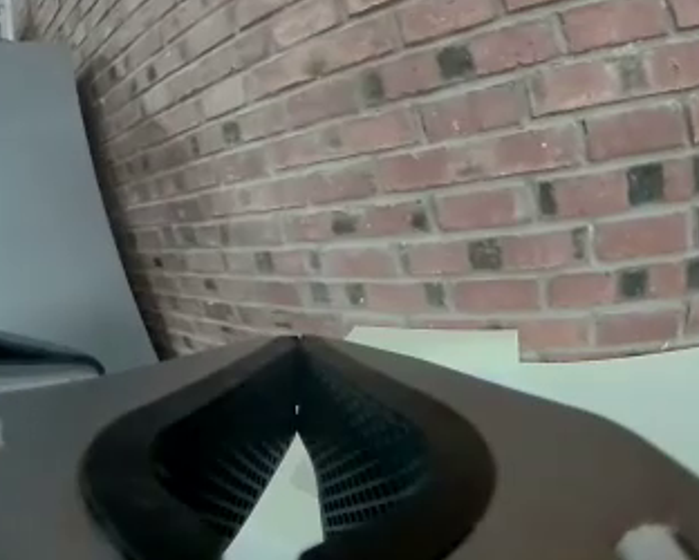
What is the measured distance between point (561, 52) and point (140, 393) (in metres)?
0.43

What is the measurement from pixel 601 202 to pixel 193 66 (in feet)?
2.12

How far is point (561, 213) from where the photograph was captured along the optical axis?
364 mm

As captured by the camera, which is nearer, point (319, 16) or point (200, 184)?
point (319, 16)

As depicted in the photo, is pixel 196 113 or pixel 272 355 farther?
pixel 196 113

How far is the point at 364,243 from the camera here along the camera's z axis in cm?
49.2

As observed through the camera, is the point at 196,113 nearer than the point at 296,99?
No

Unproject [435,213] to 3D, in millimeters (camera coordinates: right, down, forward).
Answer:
(112, -81, 428)

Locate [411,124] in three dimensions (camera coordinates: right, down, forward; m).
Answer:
(0.080, -0.186, 0.383)

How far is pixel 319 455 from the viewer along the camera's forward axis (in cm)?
11.0

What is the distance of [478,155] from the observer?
371 mm

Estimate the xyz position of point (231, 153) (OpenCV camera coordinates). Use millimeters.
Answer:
(-200, -209, 522)

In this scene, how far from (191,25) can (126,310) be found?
0.68 meters

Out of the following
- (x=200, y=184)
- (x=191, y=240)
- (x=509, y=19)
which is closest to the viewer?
(x=509, y=19)

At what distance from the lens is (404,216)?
1.464 feet

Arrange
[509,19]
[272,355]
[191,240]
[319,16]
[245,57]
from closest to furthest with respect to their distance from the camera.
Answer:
1. [272,355]
2. [509,19]
3. [319,16]
4. [245,57]
5. [191,240]

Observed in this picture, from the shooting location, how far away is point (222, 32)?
41.7cm

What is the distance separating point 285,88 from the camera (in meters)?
0.43

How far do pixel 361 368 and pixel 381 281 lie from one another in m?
0.41

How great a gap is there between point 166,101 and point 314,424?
2.182ft

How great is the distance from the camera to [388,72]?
1.183 feet

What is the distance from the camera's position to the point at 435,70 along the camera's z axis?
1.115ft

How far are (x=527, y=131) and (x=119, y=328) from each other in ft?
3.00
